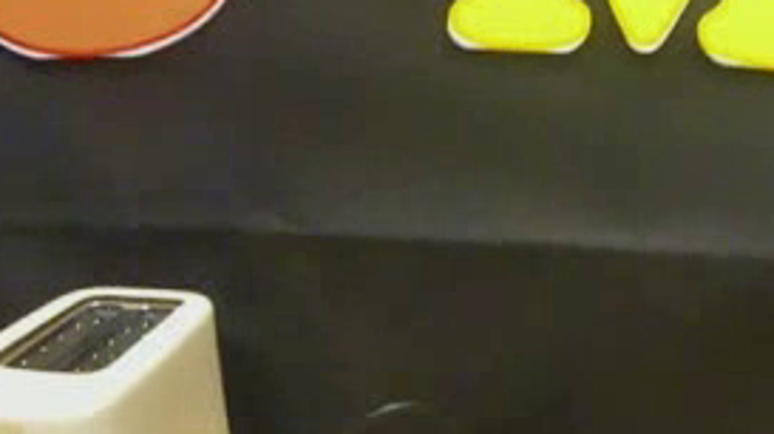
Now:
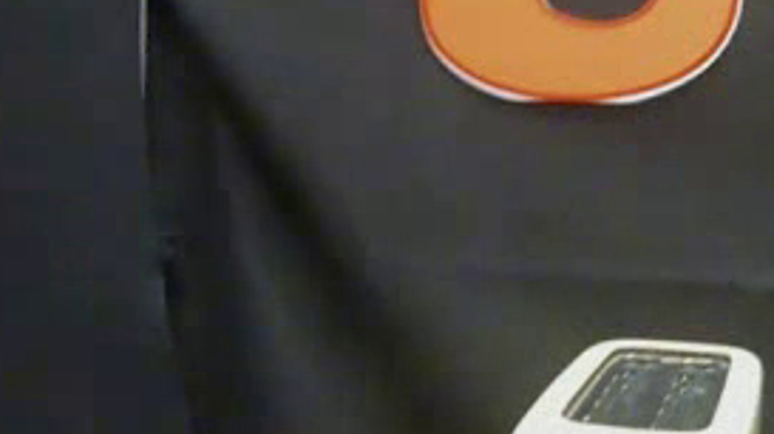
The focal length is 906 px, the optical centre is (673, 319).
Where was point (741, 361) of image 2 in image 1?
[191, 305]
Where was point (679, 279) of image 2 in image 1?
[179, 226]
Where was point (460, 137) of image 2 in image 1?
out of view
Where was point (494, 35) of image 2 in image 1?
out of view
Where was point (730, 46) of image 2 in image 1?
out of view
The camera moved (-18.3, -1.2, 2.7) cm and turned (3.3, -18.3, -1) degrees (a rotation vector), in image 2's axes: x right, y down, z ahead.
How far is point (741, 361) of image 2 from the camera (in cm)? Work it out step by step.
In image 1: (191, 305)
Lens distortion: too large to triangulate
Depth by eye ≈ 59.6 cm
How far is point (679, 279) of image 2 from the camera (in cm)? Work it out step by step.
In image 1: (179, 226)
Lens distortion: too large to triangulate
Depth by eye ≈ 75.2 cm
